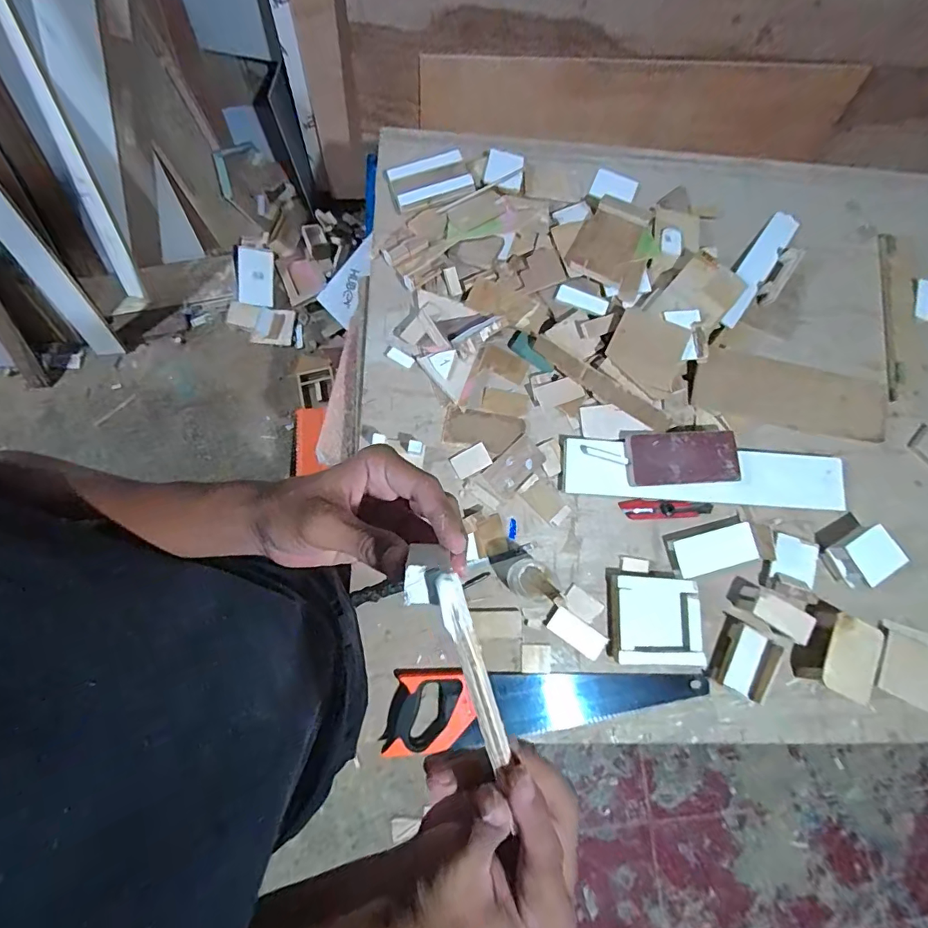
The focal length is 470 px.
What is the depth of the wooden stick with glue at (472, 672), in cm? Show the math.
Edges: (442, 572), (501, 768)
Actual size across the line of sight ≈ 9.5 cm
Size in the image = √((501 - 442)² + (768 - 572)²) = 205 px
Depth = focal length · actual size / size in the image = 470 · 9.5 / 205 = 21.8 cm
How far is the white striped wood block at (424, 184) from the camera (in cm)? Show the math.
Edges: (389, 193), (469, 168)
Actual size across the line of sight ≈ 15.7 cm
Size in the image = √((469 - 389)² + (193 - 168)²) = 84 px
Depth = focal length · actual size / size in the image = 470 · 15.7 / 84 = 87.8 cm
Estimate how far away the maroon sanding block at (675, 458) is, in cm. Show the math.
Edges: (627, 461), (738, 454)
Actual size across the line of sight ≈ 19.4 cm
Size in the image = √((738 - 627)² + (461 - 454)²) = 111 px
Depth = focal length · actual size / size in the image = 470 · 19.4 / 111 = 82.1 cm
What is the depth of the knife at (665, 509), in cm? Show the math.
Edges: (620, 509), (712, 509)
Actual size across the line of sight ≈ 16.2 cm
Size in the image = 712 - 620 = 92 px
Depth = focal length · actual size / size in the image = 470 · 16.2 / 92 = 82.8 cm
